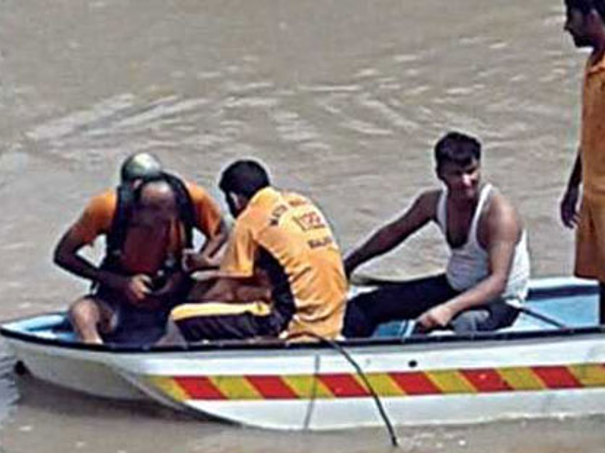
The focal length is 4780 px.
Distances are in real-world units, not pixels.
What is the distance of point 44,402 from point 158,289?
0.70 meters

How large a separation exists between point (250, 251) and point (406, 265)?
4.38 metres

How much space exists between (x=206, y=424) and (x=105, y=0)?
14710 millimetres

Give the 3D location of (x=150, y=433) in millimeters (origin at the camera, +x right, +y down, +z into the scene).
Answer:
(-605, 827, 19132)

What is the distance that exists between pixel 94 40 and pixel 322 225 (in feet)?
41.5

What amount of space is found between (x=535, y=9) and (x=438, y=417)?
46.6 feet

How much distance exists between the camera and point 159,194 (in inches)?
756

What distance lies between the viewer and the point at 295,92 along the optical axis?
29.1 metres

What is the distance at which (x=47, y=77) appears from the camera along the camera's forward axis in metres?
29.8

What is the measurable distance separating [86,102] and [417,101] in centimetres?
199

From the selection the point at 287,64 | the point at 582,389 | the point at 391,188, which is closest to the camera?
the point at 582,389

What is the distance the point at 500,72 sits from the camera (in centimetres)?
2982

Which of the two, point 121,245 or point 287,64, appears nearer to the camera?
point 121,245

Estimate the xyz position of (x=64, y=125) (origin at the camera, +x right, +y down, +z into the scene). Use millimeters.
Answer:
(-1382, -585, 27893)

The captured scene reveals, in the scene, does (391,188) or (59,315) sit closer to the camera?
(59,315)

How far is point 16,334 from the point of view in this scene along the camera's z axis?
63.2ft

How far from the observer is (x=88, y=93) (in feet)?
95.6

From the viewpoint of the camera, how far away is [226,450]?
18.8 m

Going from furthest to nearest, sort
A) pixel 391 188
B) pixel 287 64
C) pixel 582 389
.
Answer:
pixel 287 64 → pixel 391 188 → pixel 582 389

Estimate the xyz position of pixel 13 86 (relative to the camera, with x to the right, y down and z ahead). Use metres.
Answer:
(-1.77, -0.86, 29.48)

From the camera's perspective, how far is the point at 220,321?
18.8 meters

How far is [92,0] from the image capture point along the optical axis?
1322 inches
